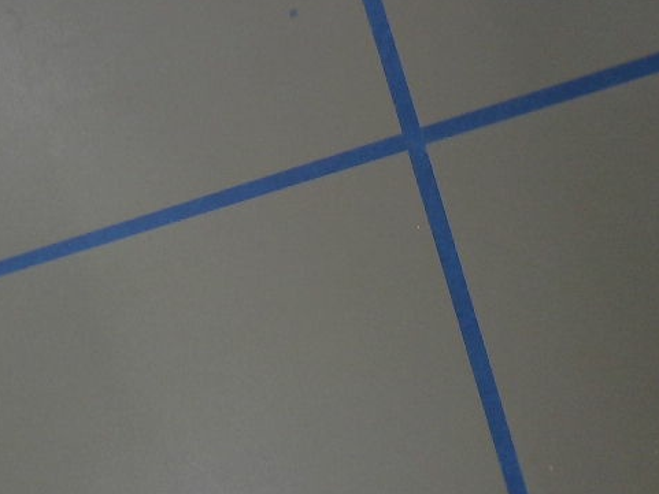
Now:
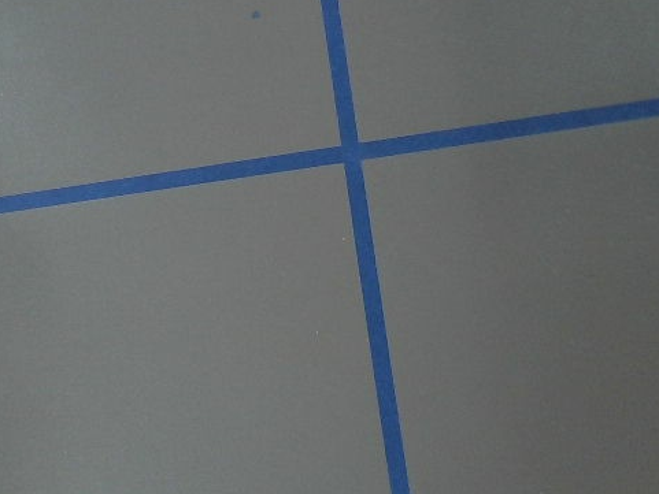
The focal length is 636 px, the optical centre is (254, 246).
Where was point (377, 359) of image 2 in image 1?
[469, 341]
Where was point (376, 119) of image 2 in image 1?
[434, 101]
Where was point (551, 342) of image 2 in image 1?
[648, 302]
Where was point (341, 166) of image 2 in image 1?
[406, 154]
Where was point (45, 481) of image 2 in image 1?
[169, 492]
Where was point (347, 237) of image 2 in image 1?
[421, 225]
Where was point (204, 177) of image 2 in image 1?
[269, 186]
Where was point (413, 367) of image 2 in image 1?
[506, 345]
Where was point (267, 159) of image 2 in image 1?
[329, 159]
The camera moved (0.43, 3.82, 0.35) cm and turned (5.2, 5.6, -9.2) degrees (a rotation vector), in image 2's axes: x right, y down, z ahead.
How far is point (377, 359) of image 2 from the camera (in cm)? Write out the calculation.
Match in image 1: (469, 341)
Lens distortion: small
Corrected for the turn = (469, 341) rotated by (-5.2, -5.6, 9.2) degrees = (383, 426)
Shift in y = 426 − 359 = 67 px
Pixels from centre = 426 − 246 = 180 px
Depth = (focal length × move down − pixels from centre × move ahead) ÷ shift = (636 × 3.82 − 180 × 0.35) ÷ 67 = (2429.52 − 63) ÷ 67 = 2366.52 ÷ 67 = 35.3 cm
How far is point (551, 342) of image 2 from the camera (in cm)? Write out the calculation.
Match in image 1: (648, 302)
Lens distortion: small
Corrected for the turn = (648, 302) rotated by (-5.2, -5.6, 9.2) degrees = (555, 412)
Shift in y = 412 − 342 = 70 px
Pixels from centre = 412 − 246 = 166 px
Depth = (focal length × move down − pixels from centre × move ahead) ÷ shift = (636 × 3.82 − 166 × 0.35) ÷ 70 = (2429.52 − 58.1) ÷ 70 = 2371.42 ÷ 70 = 33.9 cm
